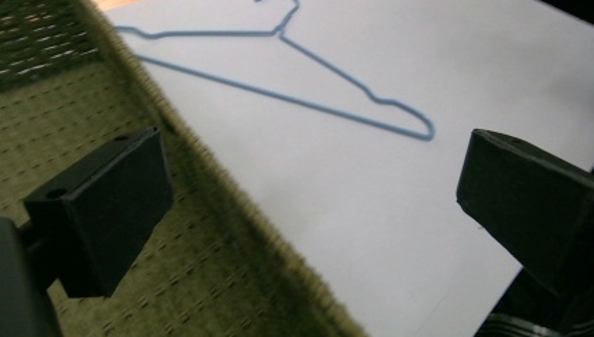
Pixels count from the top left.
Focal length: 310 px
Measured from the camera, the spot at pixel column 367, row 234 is 24.4 cm away.
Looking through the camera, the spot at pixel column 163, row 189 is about 8.5 cm away.
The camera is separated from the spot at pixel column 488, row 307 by 22.1 cm.
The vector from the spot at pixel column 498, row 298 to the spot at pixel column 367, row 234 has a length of 10.6 cm.
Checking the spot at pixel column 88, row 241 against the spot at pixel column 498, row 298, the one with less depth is the spot at pixel column 88, row 241.
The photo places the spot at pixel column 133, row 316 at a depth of 19.2 cm.
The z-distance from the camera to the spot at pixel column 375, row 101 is 33.5 cm.
